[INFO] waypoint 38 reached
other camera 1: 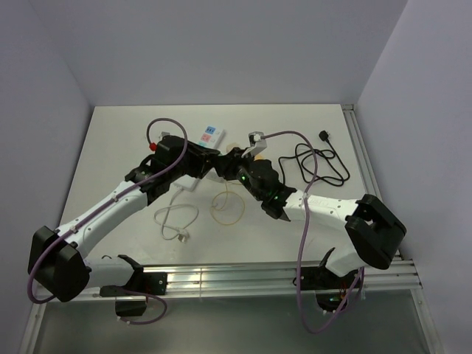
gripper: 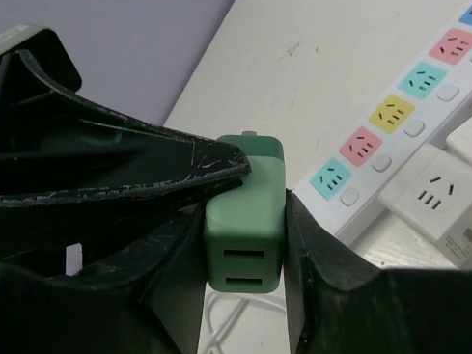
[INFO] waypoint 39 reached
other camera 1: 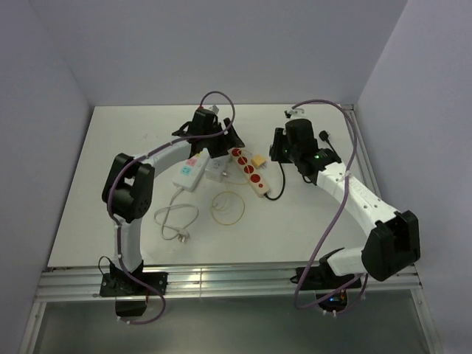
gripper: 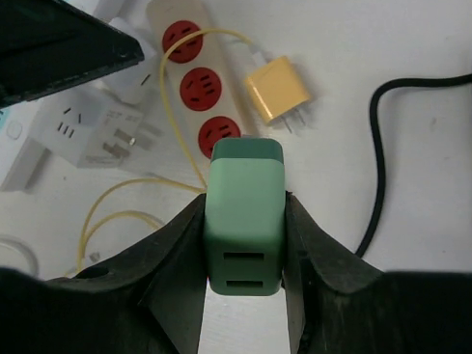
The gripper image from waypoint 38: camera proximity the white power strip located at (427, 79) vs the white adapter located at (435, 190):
white adapter
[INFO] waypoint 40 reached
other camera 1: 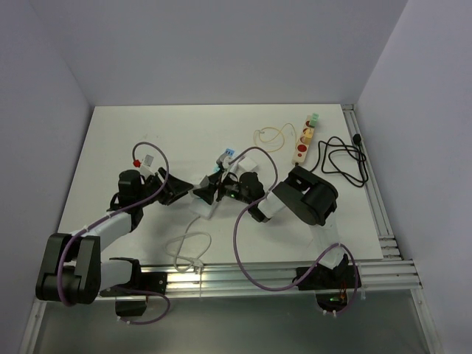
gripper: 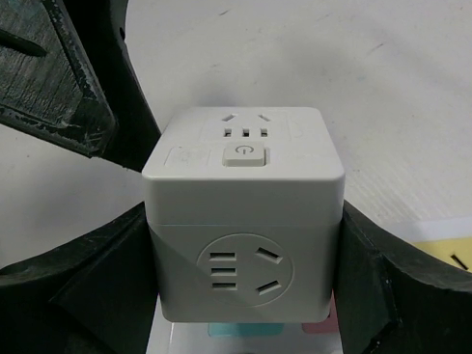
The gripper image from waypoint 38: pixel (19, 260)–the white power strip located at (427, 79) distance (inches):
13.5
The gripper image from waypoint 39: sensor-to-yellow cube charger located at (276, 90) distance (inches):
11.8
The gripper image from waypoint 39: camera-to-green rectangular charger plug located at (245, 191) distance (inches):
4.9
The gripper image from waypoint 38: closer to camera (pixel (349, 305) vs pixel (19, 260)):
pixel (349, 305)
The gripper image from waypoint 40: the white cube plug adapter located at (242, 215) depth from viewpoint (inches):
4.2
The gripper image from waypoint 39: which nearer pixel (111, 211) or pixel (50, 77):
pixel (50, 77)
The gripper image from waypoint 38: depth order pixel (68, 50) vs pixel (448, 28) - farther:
pixel (68, 50)
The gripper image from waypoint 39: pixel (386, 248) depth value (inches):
11.9
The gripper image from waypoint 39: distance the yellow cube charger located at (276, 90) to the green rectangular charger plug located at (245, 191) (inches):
7.6
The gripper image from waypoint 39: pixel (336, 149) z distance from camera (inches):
12.3
